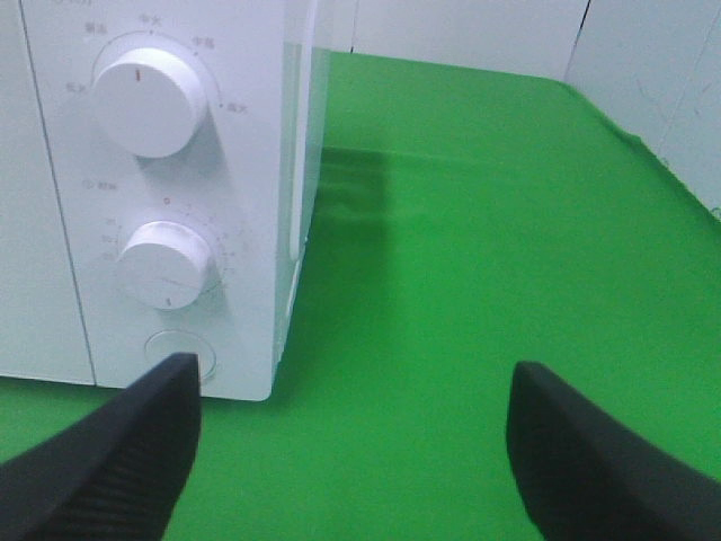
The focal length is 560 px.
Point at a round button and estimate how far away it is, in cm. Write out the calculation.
Pixel: (149, 96)
Endpoints: (118, 142), (179, 60)
Span in the image = √((179 − 118)² + (142 − 60)²) = 102 px
True span ≈ 3.8 cm
Depth = focal length × true span ÷ span in the image = 560 × 3.8 ÷ 102 = 20.9 cm
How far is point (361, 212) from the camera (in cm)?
53.1
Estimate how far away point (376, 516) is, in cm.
27.3
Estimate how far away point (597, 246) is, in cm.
53.5
